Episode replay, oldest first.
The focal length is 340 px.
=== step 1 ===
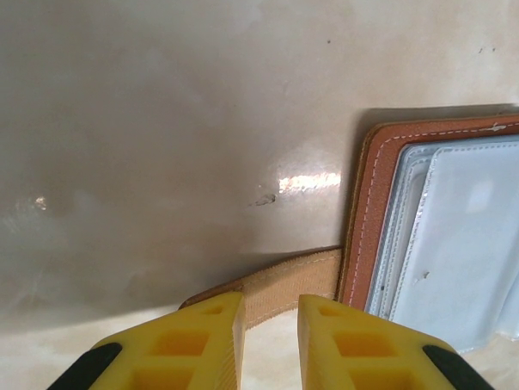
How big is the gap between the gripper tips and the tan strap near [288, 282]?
Approximately 0.6 in.
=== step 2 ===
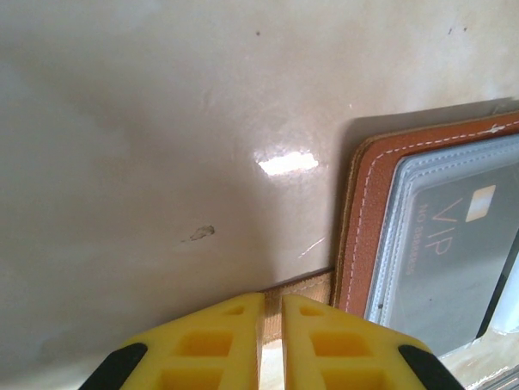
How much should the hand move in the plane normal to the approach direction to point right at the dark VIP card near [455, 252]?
2.3 in to the right / 0.3 in up.
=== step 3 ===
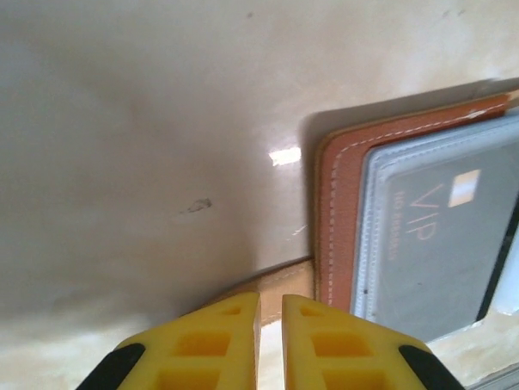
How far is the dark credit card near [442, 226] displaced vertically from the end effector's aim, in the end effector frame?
0.6 in up.
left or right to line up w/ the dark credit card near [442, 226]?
Right.
